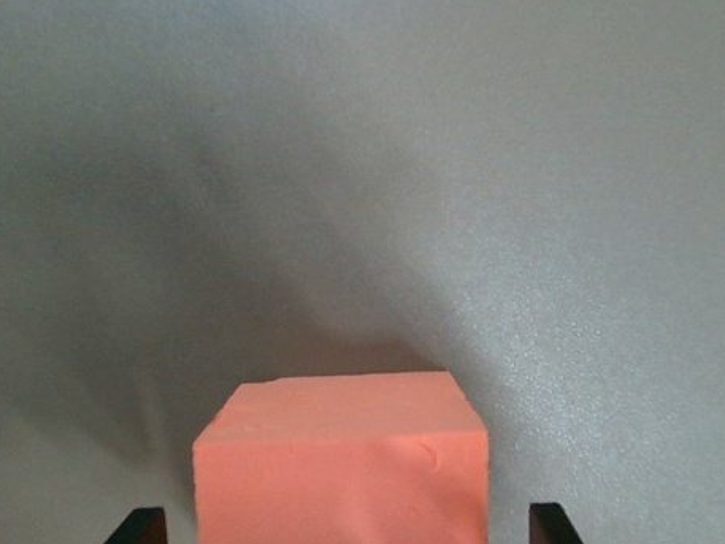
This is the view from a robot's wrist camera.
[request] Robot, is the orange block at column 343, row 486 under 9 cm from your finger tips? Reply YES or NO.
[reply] YES.
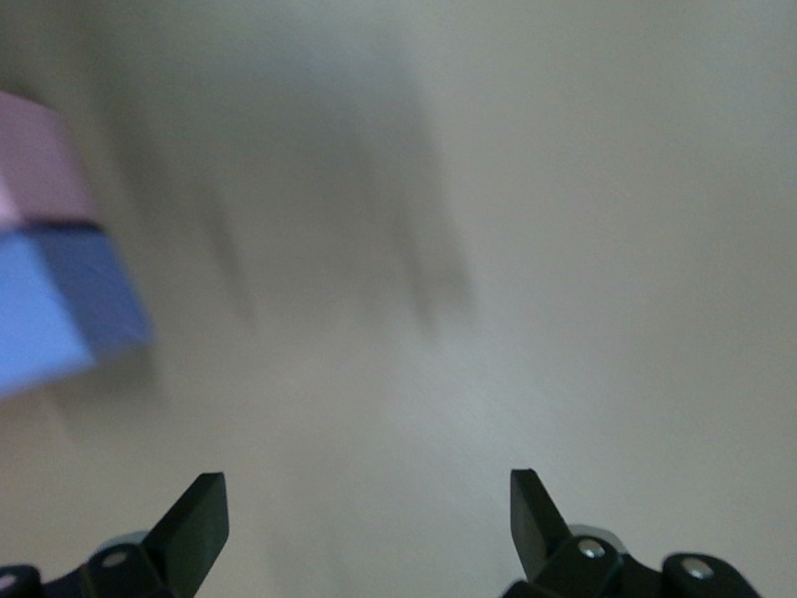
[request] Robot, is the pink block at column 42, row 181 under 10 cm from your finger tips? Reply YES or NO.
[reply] NO.
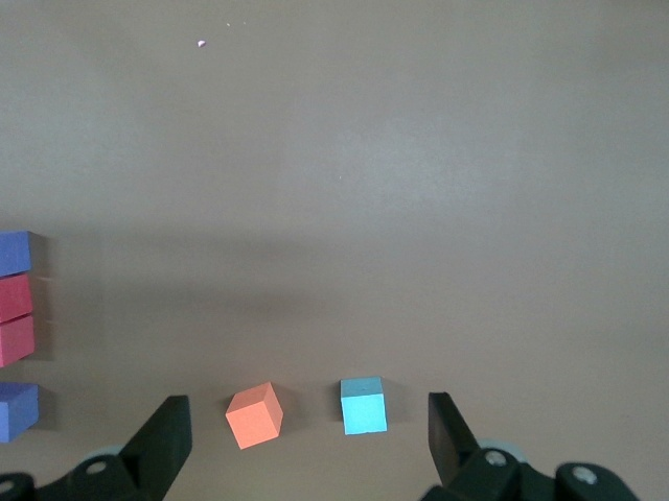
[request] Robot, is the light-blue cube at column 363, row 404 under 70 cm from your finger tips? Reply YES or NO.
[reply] YES.
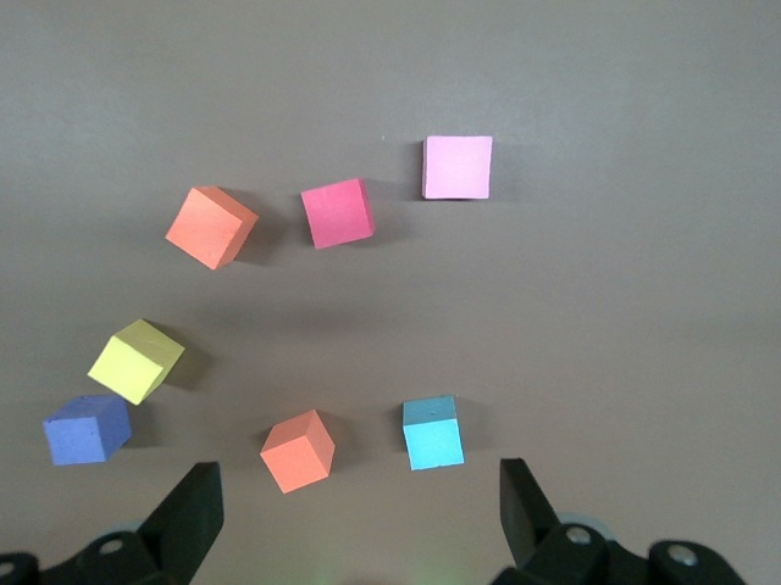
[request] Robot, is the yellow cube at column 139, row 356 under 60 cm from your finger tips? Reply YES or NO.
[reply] YES.
